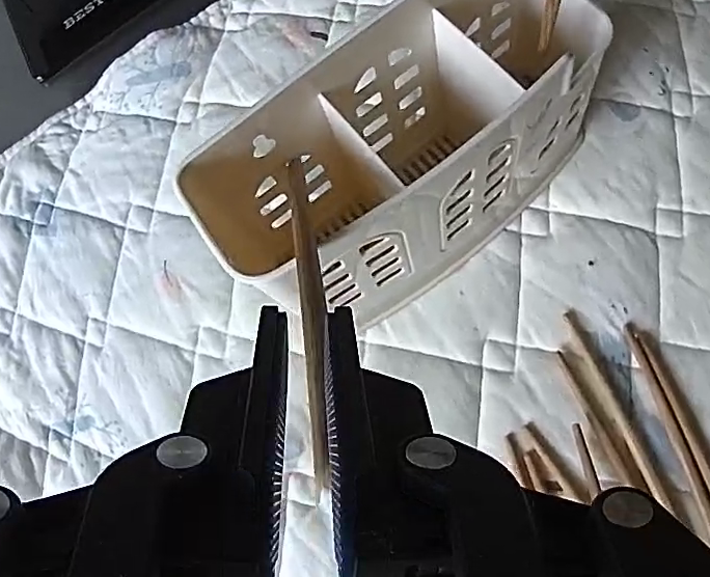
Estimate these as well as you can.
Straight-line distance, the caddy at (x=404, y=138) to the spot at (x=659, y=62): 0.186 m.
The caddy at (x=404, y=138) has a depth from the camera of 0.319 m.
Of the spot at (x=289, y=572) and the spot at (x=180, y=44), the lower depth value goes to the spot at (x=289, y=572).
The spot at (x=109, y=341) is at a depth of 0.375 m.
